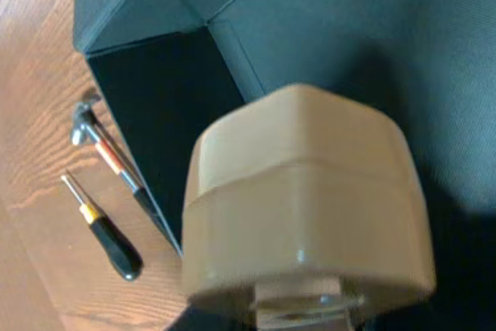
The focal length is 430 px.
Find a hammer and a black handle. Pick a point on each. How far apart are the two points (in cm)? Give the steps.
Hammer: pixel (87, 129), depth ~ 39.1 cm
Black handle: pixel (126, 260), depth ~ 42.8 cm
Difference in the image plane ~ 13.5 cm
Depth difference = 42.8 - 39.1 = 3.7 cm
Distance = sqrt(difference in the image plane**2 + depth difference**2) = sqrt(13.5**2 + 3.7**2) = 14.0 cm
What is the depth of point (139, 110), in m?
0.210
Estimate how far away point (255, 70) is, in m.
0.241
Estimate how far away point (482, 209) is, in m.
0.180
